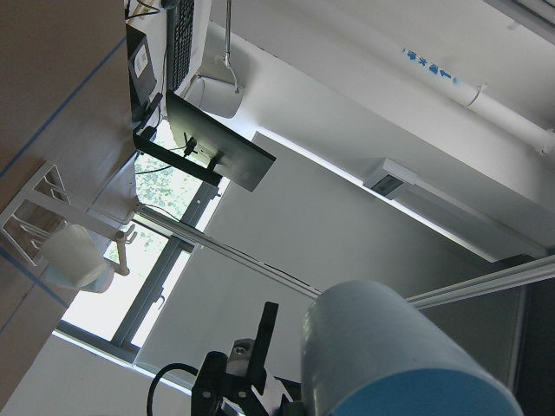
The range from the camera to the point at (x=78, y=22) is 56 centimetres.
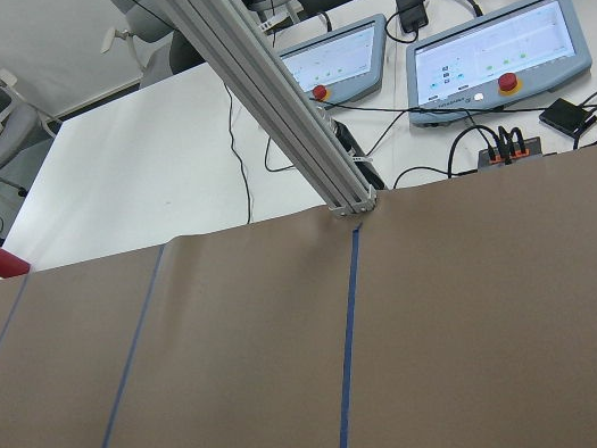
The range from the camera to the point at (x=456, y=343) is 60 centimetres.
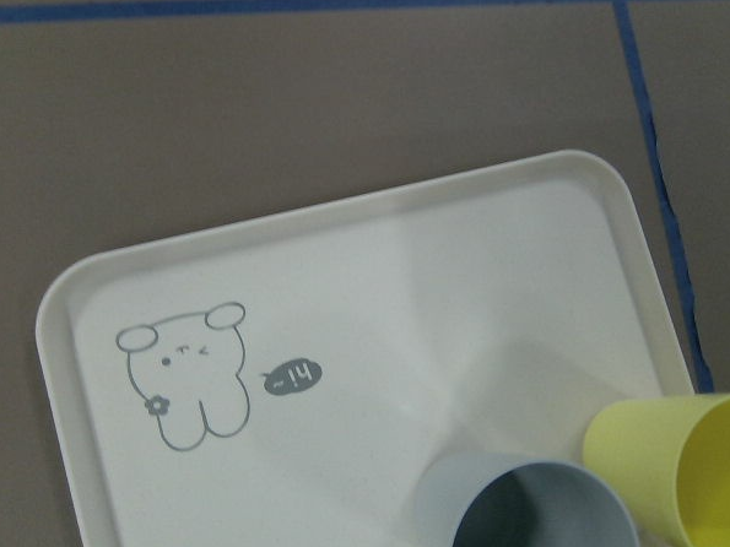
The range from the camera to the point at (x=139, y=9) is 29 centimetres.
